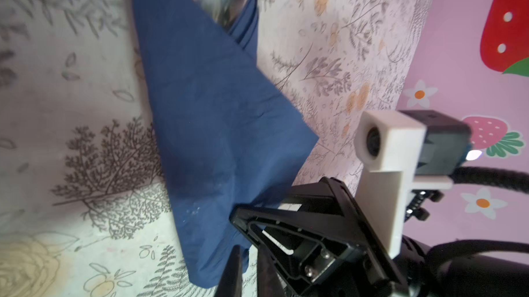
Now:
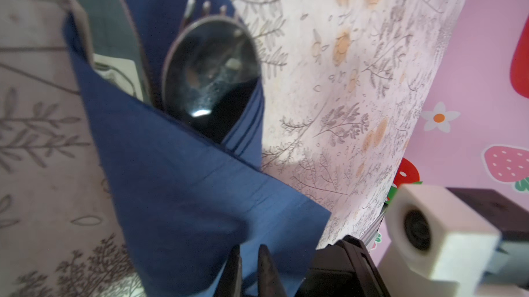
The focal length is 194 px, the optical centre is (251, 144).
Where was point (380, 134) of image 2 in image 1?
[363, 98]
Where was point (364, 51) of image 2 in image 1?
[343, 8]
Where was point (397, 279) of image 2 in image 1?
[370, 187]
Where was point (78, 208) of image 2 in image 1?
[118, 82]
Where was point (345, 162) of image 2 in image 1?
[330, 117]
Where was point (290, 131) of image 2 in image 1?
[279, 68]
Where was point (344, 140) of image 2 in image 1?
[328, 93]
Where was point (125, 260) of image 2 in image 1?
[149, 144]
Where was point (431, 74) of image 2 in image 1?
[410, 50]
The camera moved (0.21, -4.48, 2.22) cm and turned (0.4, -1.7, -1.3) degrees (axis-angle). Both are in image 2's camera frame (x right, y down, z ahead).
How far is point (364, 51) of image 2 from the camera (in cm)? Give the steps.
Match in image 1: (343, 8)
Lens distortion: small, but non-square pixels can throw off triangulation
Depth by eye ≈ 15.5 cm
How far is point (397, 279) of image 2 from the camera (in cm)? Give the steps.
Match in image 1: (370, 187)
Lens distortion: small, but non-square pixels can throw off triangulation
Depth by eye ≈ 12.1 cm
